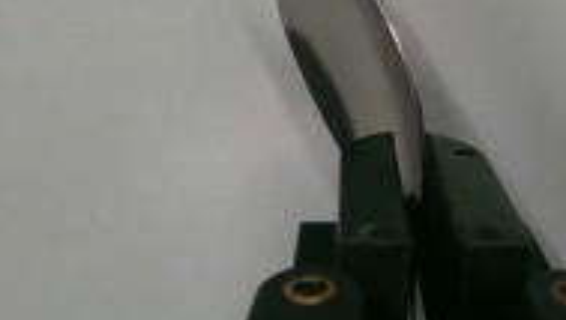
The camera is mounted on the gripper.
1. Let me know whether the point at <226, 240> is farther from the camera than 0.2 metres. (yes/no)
No.
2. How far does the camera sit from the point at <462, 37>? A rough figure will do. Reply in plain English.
0.12 metres or so.
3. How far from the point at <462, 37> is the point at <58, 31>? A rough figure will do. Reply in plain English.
Estimated: 0.08 metres.
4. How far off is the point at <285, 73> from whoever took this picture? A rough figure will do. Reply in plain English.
Roughly 0.12 metres.
